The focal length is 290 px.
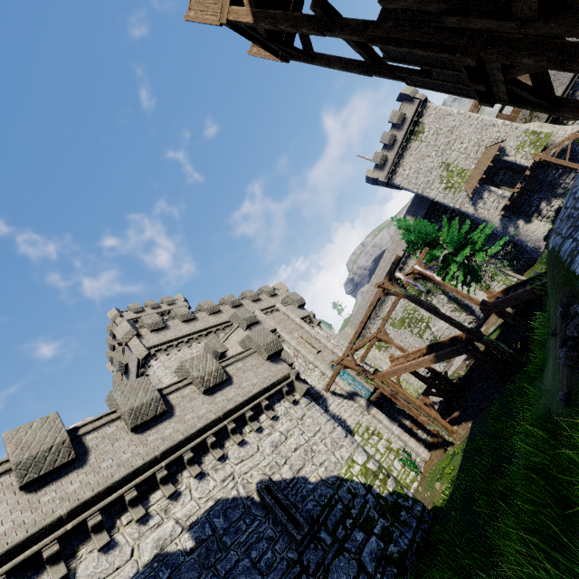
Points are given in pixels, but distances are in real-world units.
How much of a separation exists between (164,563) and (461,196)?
40825 millimetres

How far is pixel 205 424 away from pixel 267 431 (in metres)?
2.78

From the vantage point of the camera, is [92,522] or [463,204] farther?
[463,204]

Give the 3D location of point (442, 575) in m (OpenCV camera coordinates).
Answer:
(4.31, 8.04, 8.13)

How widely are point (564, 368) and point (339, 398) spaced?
18.3 metres

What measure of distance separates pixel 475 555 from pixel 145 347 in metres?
23.2

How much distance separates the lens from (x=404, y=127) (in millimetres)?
37031

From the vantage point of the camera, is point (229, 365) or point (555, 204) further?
point (555, 204)

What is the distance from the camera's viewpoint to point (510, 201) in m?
32.9

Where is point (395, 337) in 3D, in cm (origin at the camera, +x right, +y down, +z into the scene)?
(1714, 781, 4669)

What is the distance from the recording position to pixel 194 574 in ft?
27.1

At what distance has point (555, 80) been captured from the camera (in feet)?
95.7

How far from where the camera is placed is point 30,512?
26.0 feet

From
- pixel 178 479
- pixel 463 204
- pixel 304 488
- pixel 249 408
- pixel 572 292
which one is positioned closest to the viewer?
pixel 572 292

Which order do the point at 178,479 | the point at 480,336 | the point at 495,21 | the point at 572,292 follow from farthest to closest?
1. the point at 480,336
2. the point at 178,479
3. the point at 572,292
4. the point at 495,21

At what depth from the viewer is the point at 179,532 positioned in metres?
8.93

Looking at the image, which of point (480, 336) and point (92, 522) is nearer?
point (92, 522)

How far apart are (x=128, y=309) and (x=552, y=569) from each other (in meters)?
47.2

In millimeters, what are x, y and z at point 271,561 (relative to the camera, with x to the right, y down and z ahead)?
(-550, 8474, 9023)

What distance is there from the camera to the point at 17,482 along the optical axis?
8.12 metres

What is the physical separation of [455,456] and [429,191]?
32237 millimetres

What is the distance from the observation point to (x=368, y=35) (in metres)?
6.85

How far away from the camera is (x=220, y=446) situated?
11555 millimetres
